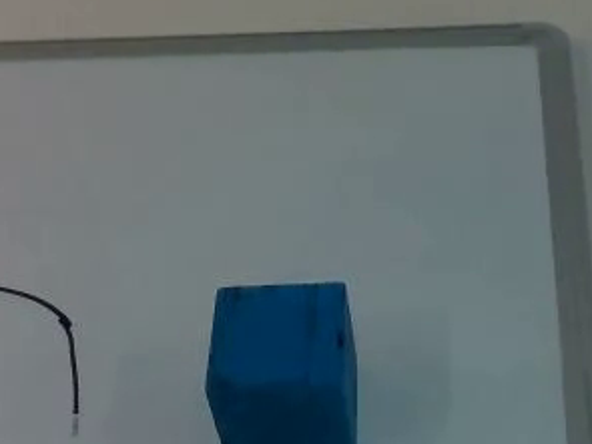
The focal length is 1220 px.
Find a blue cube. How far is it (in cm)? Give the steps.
Pixel: (283, 354)
Endpoints: (207, 374), (354, 374)
Size in the image = 354 − 207 = 147 px
Real size ≈ 5.1 cm
Distance from the camera = focal length × real size / size in the image = 1220 × 5.1 / 147 = 42.3 cm
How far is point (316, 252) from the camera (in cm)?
53.8
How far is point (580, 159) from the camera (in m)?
0.572
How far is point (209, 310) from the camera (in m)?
0.518
